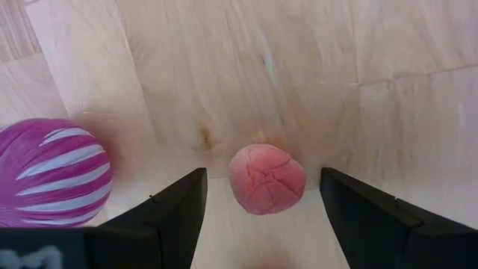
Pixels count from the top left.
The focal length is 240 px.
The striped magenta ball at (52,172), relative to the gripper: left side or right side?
left
